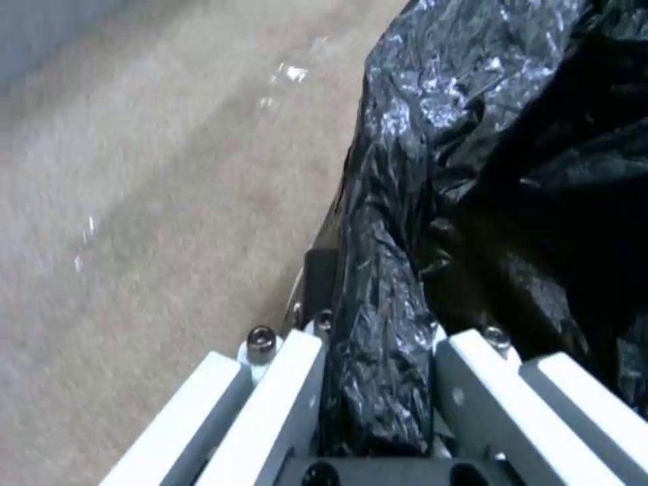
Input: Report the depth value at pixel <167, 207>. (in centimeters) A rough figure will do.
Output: About 37 cm.
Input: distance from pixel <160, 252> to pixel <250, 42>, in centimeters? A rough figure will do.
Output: About 28 cm.
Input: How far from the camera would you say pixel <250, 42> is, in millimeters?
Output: About 492 mm.
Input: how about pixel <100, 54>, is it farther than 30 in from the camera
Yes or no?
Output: No.
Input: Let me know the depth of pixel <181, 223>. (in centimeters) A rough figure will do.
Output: About 37 cm.
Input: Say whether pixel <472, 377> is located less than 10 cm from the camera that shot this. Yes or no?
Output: Yes.
